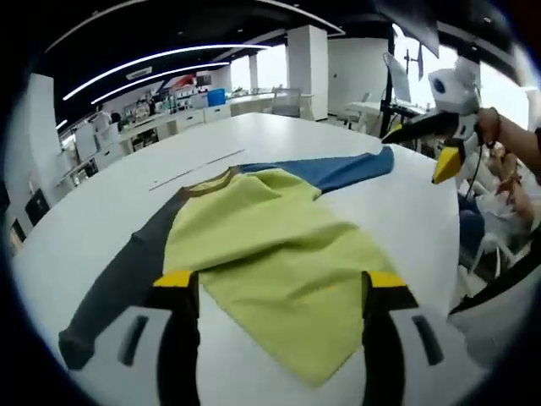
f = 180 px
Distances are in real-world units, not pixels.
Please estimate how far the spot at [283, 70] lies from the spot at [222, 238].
Looks like 558.2 cm.
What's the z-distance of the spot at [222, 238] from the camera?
The depth is 22.8 cm.
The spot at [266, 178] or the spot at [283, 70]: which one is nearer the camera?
Should be the spot at [266, 178].
